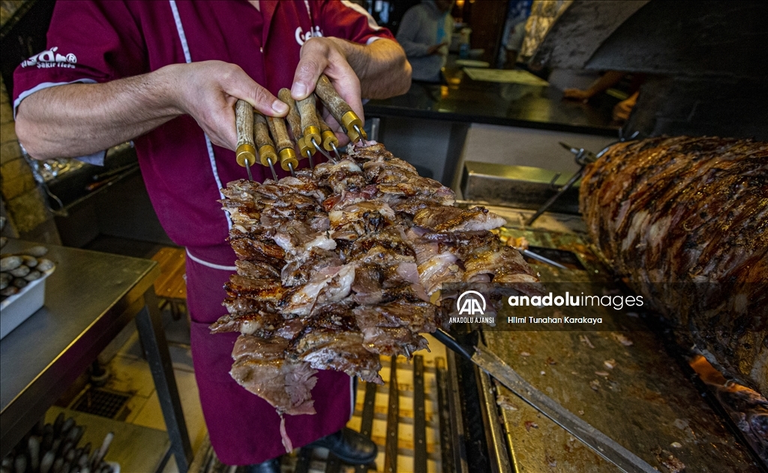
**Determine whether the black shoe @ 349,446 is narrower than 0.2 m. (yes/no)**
yes

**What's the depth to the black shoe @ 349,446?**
1409 mm from the camera.

